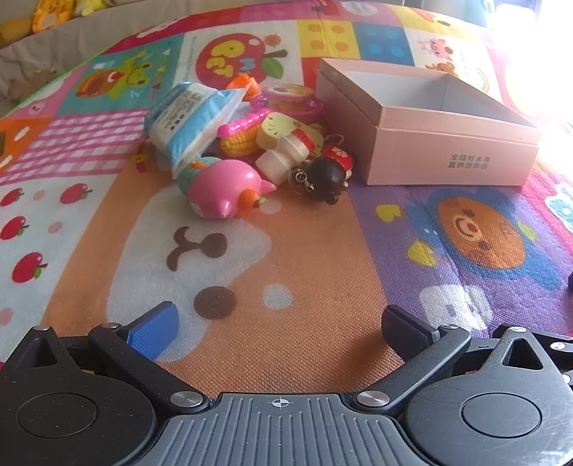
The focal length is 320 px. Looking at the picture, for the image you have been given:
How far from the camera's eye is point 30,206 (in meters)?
0.22

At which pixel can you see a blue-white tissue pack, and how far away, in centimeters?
[191,119], 23.7 centimeters

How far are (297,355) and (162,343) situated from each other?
6.2cm

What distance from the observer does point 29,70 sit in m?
0.91

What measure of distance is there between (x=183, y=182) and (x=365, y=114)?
15.1cm

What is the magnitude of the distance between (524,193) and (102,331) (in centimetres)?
36.6

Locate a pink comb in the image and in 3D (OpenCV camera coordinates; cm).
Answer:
[245, 126], at (-3.4, -8.7, 24.8)

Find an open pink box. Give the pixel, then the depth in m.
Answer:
(426, 137), 0.223 m

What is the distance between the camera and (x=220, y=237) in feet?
0.66

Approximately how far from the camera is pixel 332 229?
0.688ft

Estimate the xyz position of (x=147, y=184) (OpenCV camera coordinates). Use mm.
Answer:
(-117, -41, 246)

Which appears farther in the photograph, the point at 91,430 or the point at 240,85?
the point at 240,85

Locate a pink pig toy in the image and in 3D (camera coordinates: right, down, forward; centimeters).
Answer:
(223, 194), at (-3.8, -2.3, 18.9)

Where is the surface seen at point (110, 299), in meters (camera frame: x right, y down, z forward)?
(-0.100, 0.038, 0.157)

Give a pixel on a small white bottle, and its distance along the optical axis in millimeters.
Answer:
(282, 154), 229 millimeters

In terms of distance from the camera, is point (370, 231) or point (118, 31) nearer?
point (370, 231)

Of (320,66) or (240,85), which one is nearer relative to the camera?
(320,66)

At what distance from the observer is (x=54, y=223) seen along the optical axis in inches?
7.99

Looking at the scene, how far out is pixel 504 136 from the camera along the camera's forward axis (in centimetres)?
23.0

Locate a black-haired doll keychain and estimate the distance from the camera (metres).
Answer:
[327,173], 0.216 metres

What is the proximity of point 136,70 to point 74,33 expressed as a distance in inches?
36.52

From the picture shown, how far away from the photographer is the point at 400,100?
392mm

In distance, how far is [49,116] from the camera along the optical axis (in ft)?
1.23
